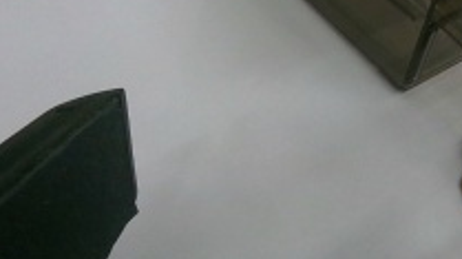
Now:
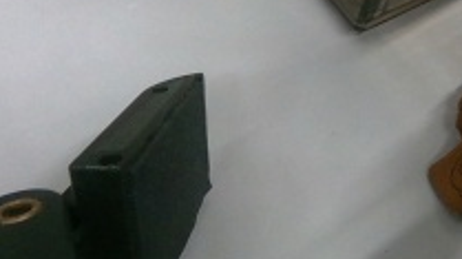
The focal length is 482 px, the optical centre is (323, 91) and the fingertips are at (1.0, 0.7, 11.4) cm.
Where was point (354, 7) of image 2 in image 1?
[400, 74]
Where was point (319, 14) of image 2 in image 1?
[373, 80]
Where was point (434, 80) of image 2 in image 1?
[458, 122]
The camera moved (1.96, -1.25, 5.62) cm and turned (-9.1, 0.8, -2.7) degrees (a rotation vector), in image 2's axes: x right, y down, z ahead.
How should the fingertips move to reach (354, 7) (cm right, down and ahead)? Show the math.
Same point in image 1: (400, 74)
Lens distortion: small
Corrected for the turn = (400, 74) rotated by (9.1, -0.8, 2.7) degrees = (397, 0)
Parallax in x = 397 - 354 = 43 px
Pixels from centre = 397 - 323 = 74 px
Depth = (focal length × move right - pixels from centre × move ahead) / parallax = (482 × 1.96 - 74 × 5.62) / 43 = (944.72 - 415.88) / 43 = 528.84 / 43 = 12.3 cm
Right of the camera = (x - centre x) × depth / focal length = (354 - 323) × 12.3 / 482 = 0.8 cm
Down from the camera = (y - centre y) × depth / focal length = (7 - 91) × 12.3 / 482 = -2.1 cm
Offset = (right, down, depth) - fingertips = (0.8, -2.1, 12.3) - (1.0, 0.7, 11.4) = (-0.2, -2.8, 0.9) cm
If I closed now, would that point be between the fingertips? no
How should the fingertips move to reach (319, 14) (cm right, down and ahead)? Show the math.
Same point in image 1: (373, 80)
Lens distortion: small
Corrected for the turn = (373, 80) rotated by (9.1, -0.8, 2.7) degrees = (369, 5)
Parallax in x = 369 - 319 = 50 px
Pixels from centre = 369 - 323 = 46 px
Depth = (focal length × move right - pixels from centre × move ahead) / parallax = (482 × 1.96 - 46 × 5.62) / 50 = (944.72 - 258.52) / 50 = 686.2 / 50 = 13.7 cm
Right of the camera = (x - centre x) × depth / focal length = (319 - 323) × 13.7 / 482 = -0.1 cm
Down from the camera = (y - centre y) × depth / focal length = (14 - 91) × 13.7 / 482 = -2.2 cm
Offset = (right, down, depth) - fingertips = (-0.1, -2.2, 13.7) - (1.0, 0.7, 11.4) = (-1.1, -2.9, 2.3) cm
If I closed now, would that point be between the fingertips? no
